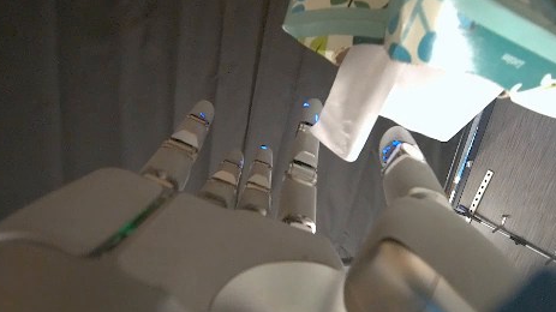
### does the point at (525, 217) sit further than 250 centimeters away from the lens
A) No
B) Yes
A

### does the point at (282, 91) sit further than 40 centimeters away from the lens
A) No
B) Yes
B

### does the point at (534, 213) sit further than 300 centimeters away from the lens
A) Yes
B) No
B

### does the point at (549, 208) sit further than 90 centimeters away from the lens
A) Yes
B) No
A

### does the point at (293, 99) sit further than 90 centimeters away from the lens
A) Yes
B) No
B

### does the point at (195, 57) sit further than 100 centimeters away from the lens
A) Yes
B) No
B

